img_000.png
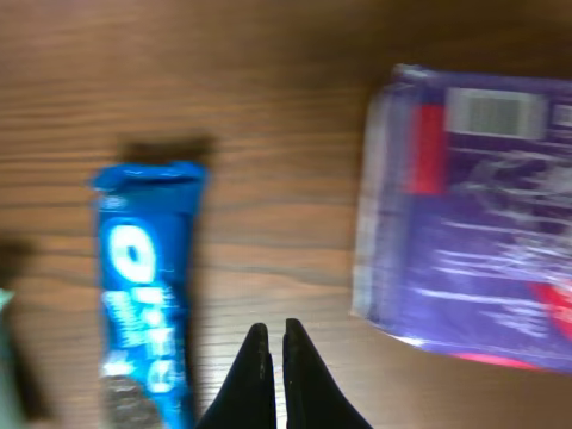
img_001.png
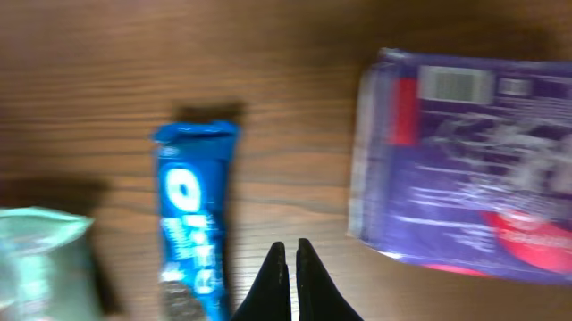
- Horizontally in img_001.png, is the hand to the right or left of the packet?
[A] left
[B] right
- B
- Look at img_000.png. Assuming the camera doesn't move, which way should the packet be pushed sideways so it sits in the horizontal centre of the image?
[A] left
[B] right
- B
